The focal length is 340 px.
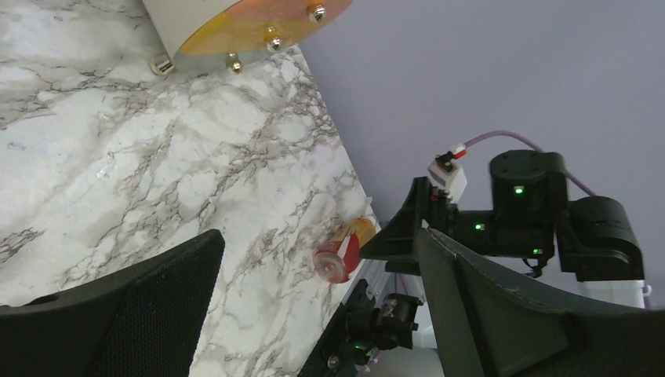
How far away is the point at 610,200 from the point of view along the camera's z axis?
36.3cm

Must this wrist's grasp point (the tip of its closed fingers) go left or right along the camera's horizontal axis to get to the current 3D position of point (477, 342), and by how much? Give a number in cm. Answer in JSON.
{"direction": "right", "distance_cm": 4.5}

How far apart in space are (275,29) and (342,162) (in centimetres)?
39.0

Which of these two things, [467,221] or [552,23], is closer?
[467,221]

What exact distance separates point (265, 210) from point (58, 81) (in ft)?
1.003

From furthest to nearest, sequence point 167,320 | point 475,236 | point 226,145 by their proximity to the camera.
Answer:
point 226,145 → point 475,236 → point 167,320

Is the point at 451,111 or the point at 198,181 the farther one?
the point at 451,111

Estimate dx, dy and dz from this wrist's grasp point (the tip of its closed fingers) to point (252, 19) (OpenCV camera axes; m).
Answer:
(-0.080, -0.201, 0.206)

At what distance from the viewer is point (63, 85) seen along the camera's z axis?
1.170 feet

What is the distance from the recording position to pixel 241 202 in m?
0.517

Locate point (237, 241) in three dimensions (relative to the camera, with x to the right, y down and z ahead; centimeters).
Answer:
(-14.4, 7.1, 49.8)

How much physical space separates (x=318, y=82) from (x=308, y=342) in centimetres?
54.5

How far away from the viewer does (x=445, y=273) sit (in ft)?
0.375

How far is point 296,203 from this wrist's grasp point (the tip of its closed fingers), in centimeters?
47.3

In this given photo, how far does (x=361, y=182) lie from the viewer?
34.08 inches

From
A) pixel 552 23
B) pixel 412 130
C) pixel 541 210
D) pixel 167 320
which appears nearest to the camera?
pixel 167 320

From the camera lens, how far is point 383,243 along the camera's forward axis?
416mm

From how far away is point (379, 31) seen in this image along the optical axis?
26.54 inches

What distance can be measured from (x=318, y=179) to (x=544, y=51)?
1.518 ft

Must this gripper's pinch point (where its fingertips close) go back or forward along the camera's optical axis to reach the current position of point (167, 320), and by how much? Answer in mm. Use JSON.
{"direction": "back", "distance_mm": 50}

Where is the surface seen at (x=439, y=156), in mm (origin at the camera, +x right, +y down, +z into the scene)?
(143, -50, 469)

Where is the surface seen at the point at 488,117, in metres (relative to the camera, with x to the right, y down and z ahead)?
(0.303, -0.149, 0.669)

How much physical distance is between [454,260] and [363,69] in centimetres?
68.0

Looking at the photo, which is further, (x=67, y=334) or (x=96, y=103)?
(x=96, y=103)

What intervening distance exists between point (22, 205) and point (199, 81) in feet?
0.889

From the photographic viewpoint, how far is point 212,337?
1.440 feet

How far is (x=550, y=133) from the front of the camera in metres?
0.635
